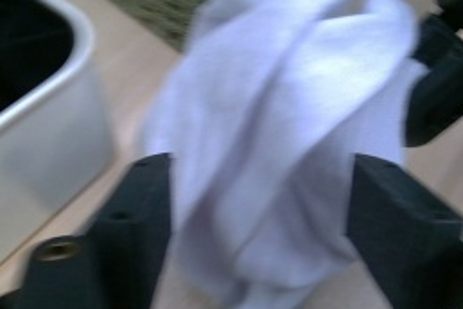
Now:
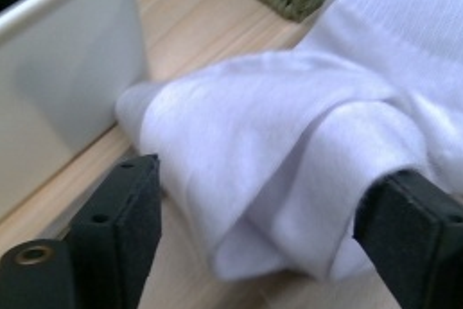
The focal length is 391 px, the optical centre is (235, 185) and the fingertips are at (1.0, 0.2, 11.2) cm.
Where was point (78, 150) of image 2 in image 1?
[55, 209]
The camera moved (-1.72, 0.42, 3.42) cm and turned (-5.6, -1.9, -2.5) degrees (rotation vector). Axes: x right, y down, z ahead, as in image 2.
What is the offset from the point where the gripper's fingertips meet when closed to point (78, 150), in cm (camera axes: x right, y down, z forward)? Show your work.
Same point in image 1: (55, 209)
Lens distortion: small, but the shift is too small to rely on once the turn is undone
Depth ≈ 16.0 cm
Right of the camera = (x − centre x) × depth ÷ focal length = (78 − 235) × 16.0 ÷ 391 = -6.4 cm
Down from the camera = (y − centre y) × depth ÷ focal length = (150 − 185) × 16.0 ÷ 391 = -1.4 cm
Offset = (right, down, depth) − fingertips = (-6.4, -1.4, 16.0) − (1.0, 0.2, 11.2) = (-7.4, -1.6, 4.8) cm
Between the fingers? no
